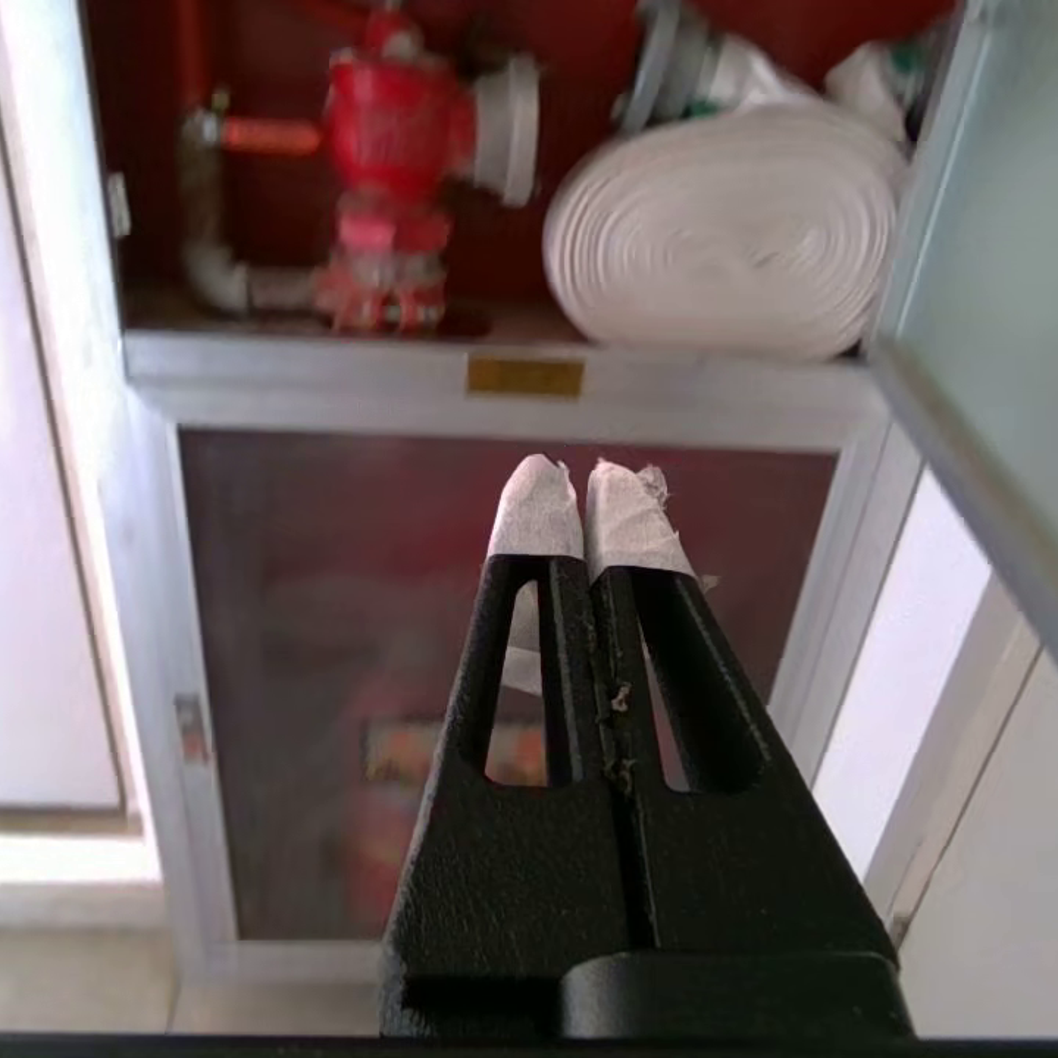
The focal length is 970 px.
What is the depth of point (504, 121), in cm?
70.6
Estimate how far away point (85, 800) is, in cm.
131.2
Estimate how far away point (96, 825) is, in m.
1.309
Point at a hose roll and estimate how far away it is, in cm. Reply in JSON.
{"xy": [719, 222], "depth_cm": 74.7}
